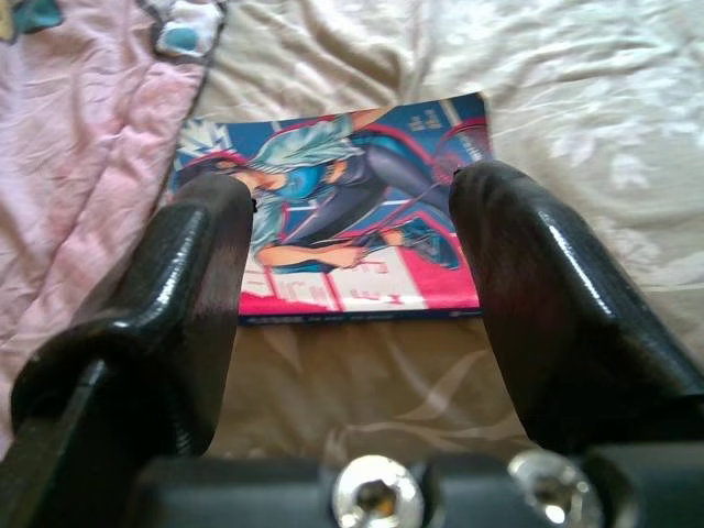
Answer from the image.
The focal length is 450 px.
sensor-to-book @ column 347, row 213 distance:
267 mm
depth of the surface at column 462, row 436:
235 mm
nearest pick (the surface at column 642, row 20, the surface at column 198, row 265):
The surface at column 198, row 265
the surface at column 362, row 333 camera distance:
241 mm
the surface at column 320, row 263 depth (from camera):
251 mm
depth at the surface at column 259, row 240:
263 mm
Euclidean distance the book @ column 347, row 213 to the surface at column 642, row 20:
324 mm
